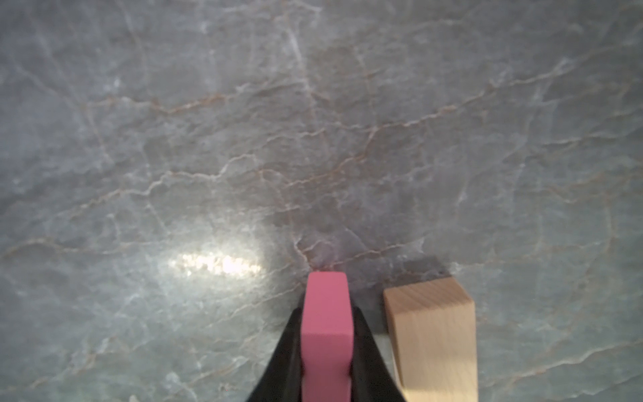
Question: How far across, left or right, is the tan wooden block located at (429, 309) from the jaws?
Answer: Just about 3.8 cm right.

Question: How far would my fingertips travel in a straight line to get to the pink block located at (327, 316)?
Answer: Distance is 2.6 cm.

